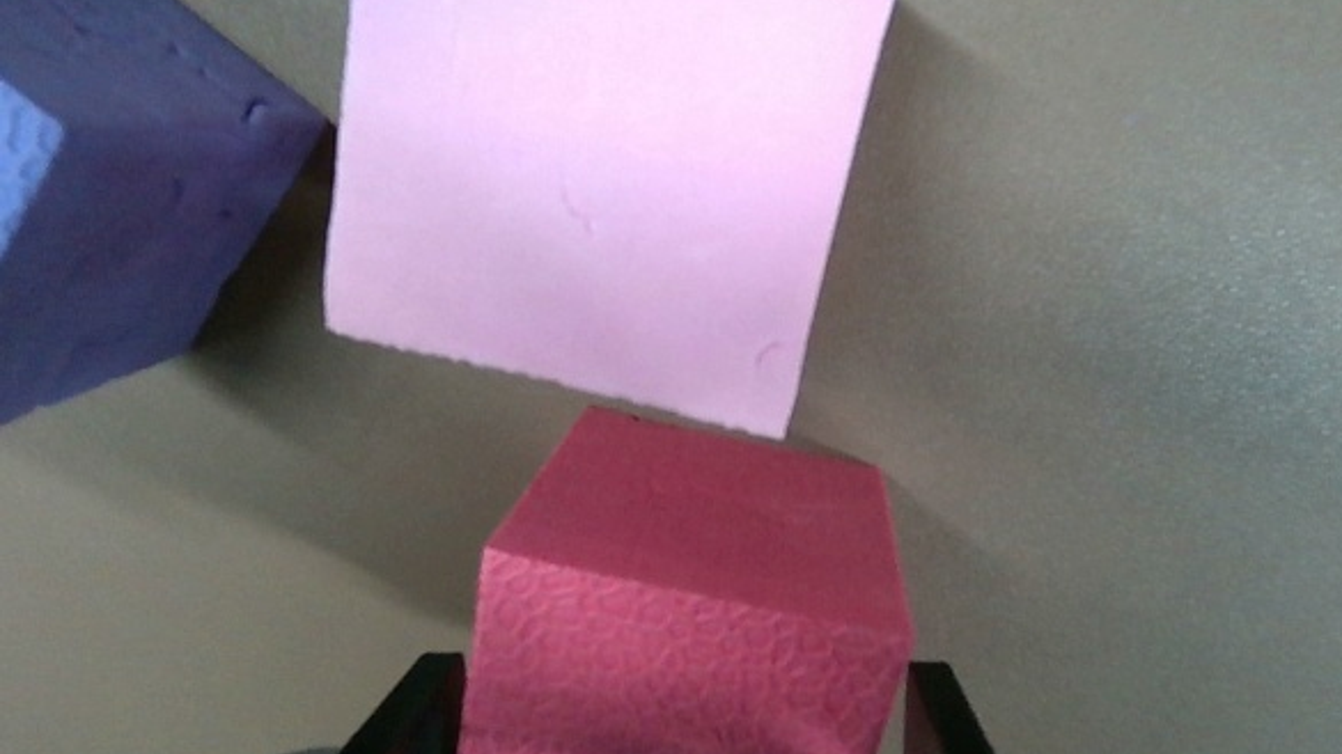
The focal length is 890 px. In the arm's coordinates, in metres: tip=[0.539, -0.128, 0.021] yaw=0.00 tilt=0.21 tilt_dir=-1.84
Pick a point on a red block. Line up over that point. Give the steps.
Red block: at (689, 707)
Where the gripper would land: (685, 716)
Error right in the picture ≈ 0.005 m
Error up in the picture ≈ 0.027 m
Picture right, in the arm's axes = (cos(yaw), sin(yaw)) = (cos(0.00), sin(0.00)) = (1.000, 0.000)
Picture up, in the arm's axes = (-sin(yaw), cos(yaw)) = (0.000, 1.000)
Move = error right · picture right + error up · picture up = 0.005 · (1.000, 0.000) + 0.027 · (0.000, 1.000) = (0.005, 0.027) m
New position = tip + move = (0.539, -0.128) + (0.005, 0.027) = (0.544, -0.101) m
Length of the move = √(0.005² + 0.027²) = 0.027 m
Lined up before the move (within 0.02 m)? 0.027 ≥ 0.02, so no
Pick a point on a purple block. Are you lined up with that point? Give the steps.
Purple block: at (115, 211)
Where the gripper would land: (685, 716)
Error right in the picture ≈ -0.074 m
Error up in the picture ≈ 0.096 m
Picture right, in the arm's axes = (cos(yaw), sin(yaw)) = (cos(0.00), sin(0.00)) = (1.000, 0.000)
Picture up, in the arm's axes = (-sin(yaw), cos(yaw)) = (0.000, 1.000)
Move = error right · picture right + error up · picture up = -0.074 · (1.000, 0.000) + 0.096 · (0.000, 1.000) = (-0.074, 0.096) m
New position = tip + move = (0.539, -0.128) + (-0.074, 0.096) = (0.465, -0.032) m
Length of the move = √((-0.074)² + 0.096²) = 0.121 m
Lined up (within 0.02 m)? 0.121 ≥ 0.02, so no
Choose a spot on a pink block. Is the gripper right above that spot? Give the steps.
Pink block: at (611, 122)
Where the gripper would land: (685, 716)
Error right in the picture ≈ -0.001 m
Error up in the picture ≈ 0.106 m
Picture right, in the arm's axes = (cos(yaw), sin(yaw)) = (cos(0.00), sin(0.00)) = (1.000, 0.000)
Picture up, in the arm's axes = (-sin(yaw), cos(yaw)) = (0.000, 1.000)
Move = error right · picture right + error up · picture up = -0.001 · (1.000, 0.000) + 0.106 · (0.000, 1.000) = (-0.001, 0.106) m
New position = tip + move = (0.539, -0.128) + (-0.001, 0.106) = (0.538, -0.022) m
Length of the move = √((-0.001)² + 0.106²) = 0.106 m
Lined up (within 0.02 m)? 0.106 ≥ 0.02, so no
